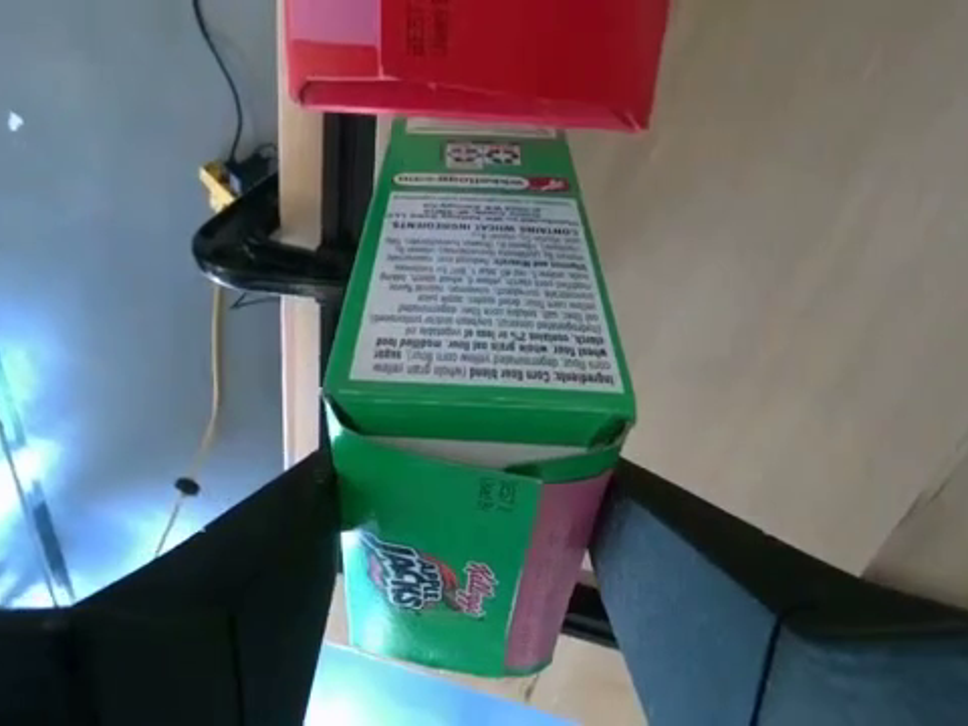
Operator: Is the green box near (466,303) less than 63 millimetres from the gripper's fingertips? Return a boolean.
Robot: true
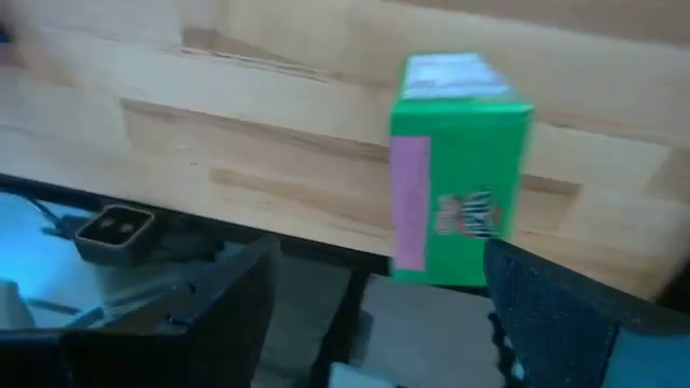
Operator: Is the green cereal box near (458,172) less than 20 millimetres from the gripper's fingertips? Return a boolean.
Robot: false
